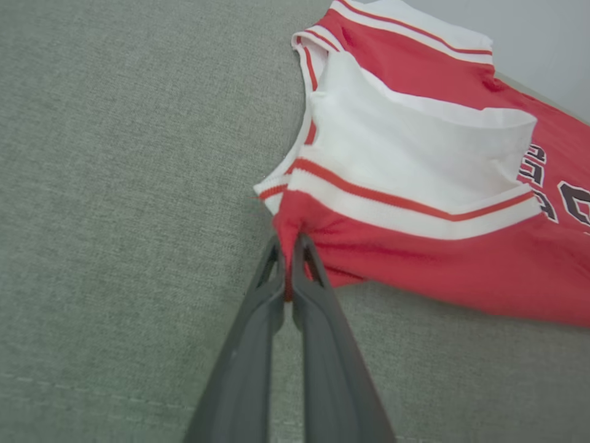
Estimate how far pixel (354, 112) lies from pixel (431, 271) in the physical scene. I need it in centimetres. around 9.0 cm
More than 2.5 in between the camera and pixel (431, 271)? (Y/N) Y
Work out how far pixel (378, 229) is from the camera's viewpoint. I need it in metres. around 0.133 m
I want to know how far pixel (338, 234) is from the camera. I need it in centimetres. around 12.7 cm
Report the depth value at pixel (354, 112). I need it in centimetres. around 16.1 cm
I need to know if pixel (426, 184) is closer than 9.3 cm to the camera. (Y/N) N
